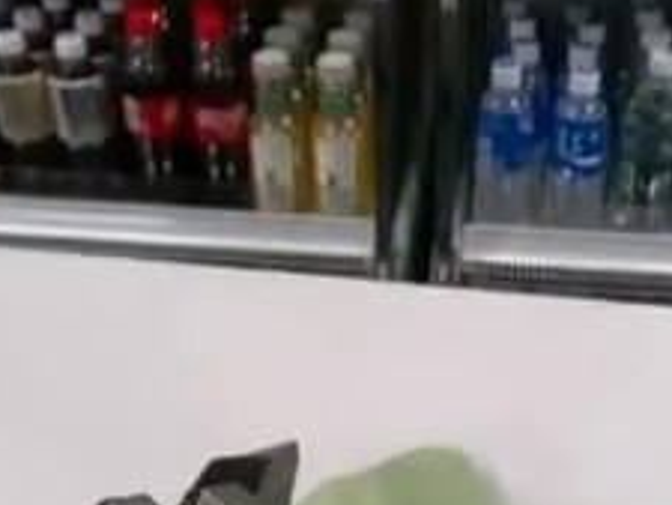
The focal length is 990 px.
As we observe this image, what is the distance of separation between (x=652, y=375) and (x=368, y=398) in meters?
0.08

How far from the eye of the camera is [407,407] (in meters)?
0.27

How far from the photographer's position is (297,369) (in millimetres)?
287

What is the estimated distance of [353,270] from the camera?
1.12m

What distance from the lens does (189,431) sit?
268 millimetres

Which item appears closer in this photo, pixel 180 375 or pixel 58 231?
pixel 180 375

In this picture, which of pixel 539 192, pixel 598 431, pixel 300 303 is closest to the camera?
pixel 598 431

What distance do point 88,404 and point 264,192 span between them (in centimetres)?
85.9

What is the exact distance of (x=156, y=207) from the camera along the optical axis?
1.16 meters

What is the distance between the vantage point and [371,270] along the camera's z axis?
110.3 cm

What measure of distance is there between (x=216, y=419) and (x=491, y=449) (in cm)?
7.4

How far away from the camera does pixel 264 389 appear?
11.05 inches

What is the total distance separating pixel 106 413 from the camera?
276mm

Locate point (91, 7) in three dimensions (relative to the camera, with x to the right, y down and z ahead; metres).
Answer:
(-0.284, -0.289, 1.214)

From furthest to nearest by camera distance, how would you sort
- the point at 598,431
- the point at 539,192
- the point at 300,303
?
the point at 539,192 > the point at 300,303 > the point at 598,431

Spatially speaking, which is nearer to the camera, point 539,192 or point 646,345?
point 646,345

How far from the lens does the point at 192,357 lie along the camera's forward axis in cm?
29.4

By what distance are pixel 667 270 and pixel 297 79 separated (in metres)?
0.45

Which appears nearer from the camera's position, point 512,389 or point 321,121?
point 512,389

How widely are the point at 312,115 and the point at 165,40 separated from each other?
17.3 cm

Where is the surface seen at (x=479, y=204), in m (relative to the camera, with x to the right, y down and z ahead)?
(0.160, -0.053, 1.081)

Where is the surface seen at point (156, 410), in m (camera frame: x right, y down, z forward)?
(-0.047, 0.043, 0.276)
